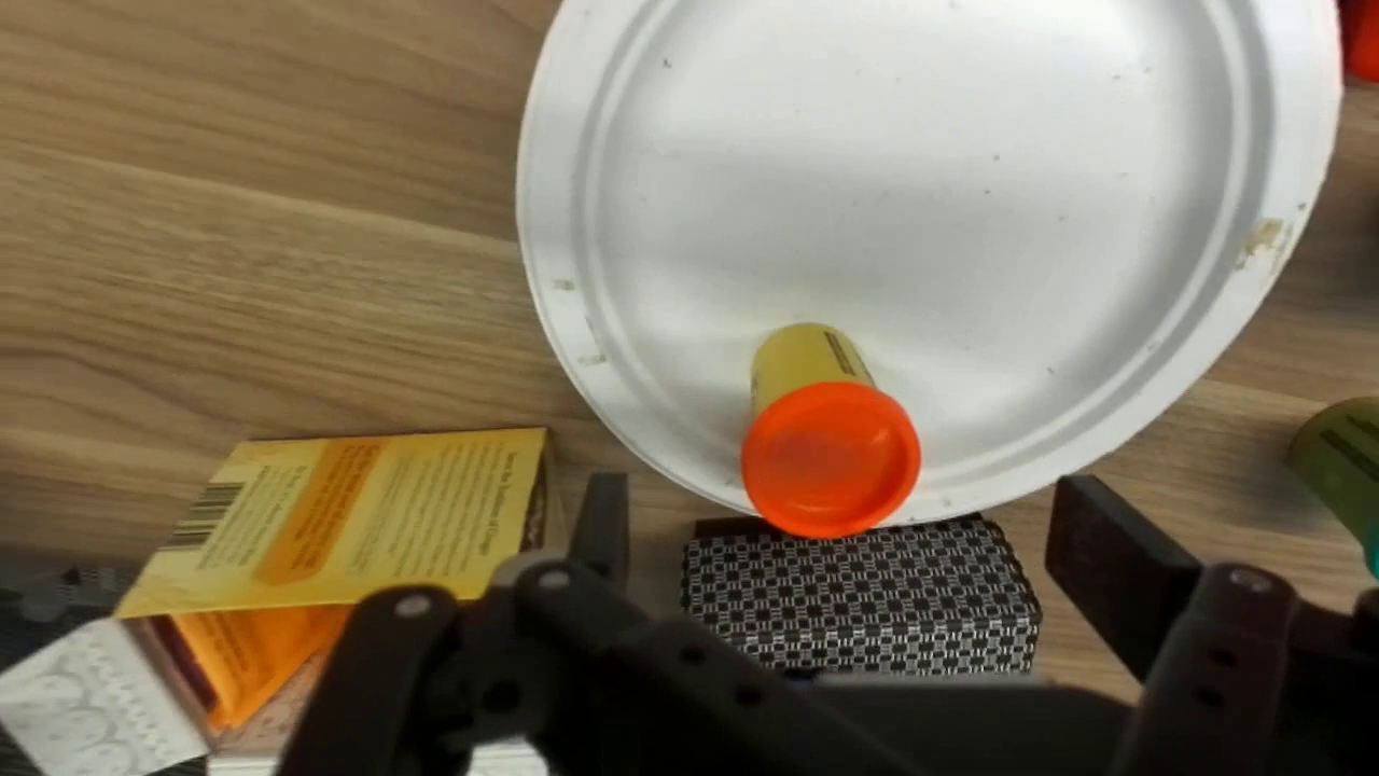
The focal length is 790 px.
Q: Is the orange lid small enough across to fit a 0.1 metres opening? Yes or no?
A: Yes
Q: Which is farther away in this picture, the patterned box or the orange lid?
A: The patterned box
